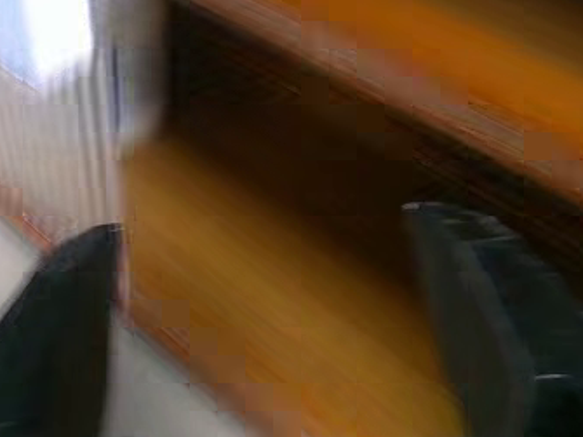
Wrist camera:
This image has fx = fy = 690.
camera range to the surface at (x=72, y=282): 9.0 centimeters.
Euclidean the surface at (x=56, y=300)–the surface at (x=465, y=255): 5.5 centimeters.
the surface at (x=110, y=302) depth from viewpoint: 10.0 centimeters.
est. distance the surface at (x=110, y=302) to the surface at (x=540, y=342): 5.7 centimeters.
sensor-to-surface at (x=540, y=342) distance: 8.1 centimeters.
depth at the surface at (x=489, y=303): 8.8 centimeters.
